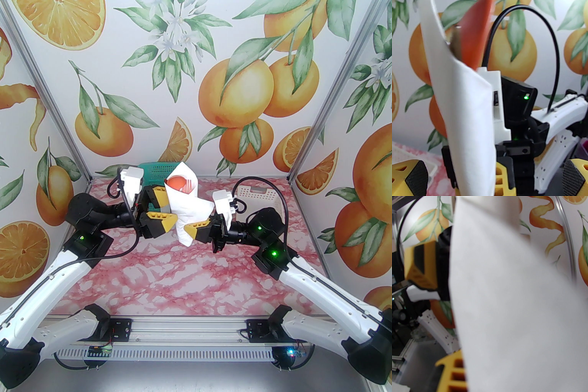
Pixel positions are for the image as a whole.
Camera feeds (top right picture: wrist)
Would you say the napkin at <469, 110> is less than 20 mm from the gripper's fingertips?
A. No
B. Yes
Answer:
A
